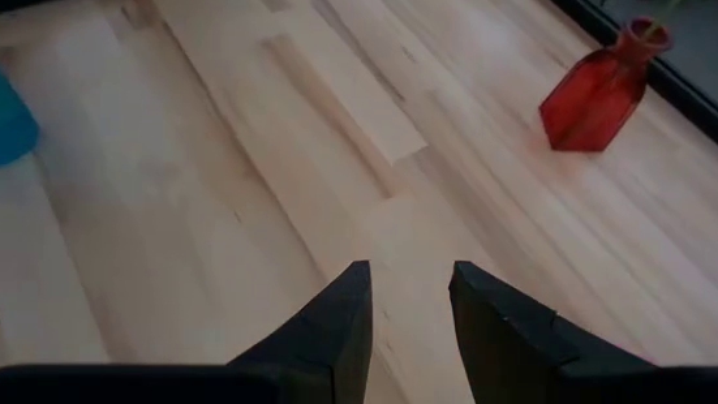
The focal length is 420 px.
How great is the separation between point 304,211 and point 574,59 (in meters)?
0.326

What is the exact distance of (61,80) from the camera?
35.7 cm

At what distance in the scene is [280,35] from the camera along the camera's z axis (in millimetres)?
406

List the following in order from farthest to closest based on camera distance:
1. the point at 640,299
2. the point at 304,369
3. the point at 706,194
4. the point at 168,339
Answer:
the point at 706,194
the point at 640,299
the point at 168,339
the point at 304,369

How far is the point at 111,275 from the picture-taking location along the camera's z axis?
11.15 inches

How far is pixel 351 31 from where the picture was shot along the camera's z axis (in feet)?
1.370

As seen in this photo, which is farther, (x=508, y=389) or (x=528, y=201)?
(x=528, y=201)

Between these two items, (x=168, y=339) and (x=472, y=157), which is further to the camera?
(x=472, y=157)

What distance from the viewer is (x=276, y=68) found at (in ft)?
1.262

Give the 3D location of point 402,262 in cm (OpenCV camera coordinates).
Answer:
(3.1, 4.4, 30.6)

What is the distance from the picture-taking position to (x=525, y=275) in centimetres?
30.9

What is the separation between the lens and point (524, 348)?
0.063 meters

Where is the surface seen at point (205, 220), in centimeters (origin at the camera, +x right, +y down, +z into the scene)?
(-11.0, 1.4, 30.8)

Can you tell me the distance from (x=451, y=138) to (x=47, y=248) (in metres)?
0.310

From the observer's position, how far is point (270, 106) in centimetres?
36.3

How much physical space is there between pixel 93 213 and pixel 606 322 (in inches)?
14.73

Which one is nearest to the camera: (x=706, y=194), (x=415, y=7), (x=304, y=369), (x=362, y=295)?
(x=304, y=369)

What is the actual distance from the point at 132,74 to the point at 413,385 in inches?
13.20

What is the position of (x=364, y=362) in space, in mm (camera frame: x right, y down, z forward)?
(1, 33, 85)

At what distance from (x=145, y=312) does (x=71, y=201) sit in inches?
4.07

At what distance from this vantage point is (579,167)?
14.26 inches

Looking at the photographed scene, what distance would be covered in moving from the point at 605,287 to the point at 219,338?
0.277 metres

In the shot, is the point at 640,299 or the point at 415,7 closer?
the point at 640,299
